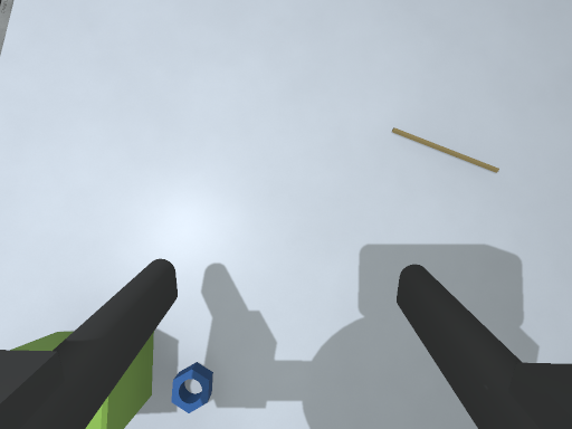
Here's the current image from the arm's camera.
What planar move lines the claw up with the driver bit, no forward motion? A rough figure will do. Say it as you would aloud. Ten centimetres right, six centimetres up
So if I just push forward from here, do I pass within 2 centimetres of the point at (272, 180)? Write 1 for yes and 0 for no. 0
Looking at the image, is the nut situated on the gripper's left or right? Left
how much do we translate the arm in the plane at right angles to the fingers to target the point at (491, 303)
A rough figure will do. Say it as you would aloud. Thirteen centimetres right, four centimetres down
Tell me how much farther the gripper must advance to line up with the driver bit. A rough figure will do. Say it as you would aloud. Seven centimetres
With depth held fixed, what translation aligns the gripper with the point at (467, 301)? A rough figure will do. Say it as you would aloud. Eleven centimetres right, three centimetres down
The nut: does the gripper go up or down in its camera picture to point straight at it? Down
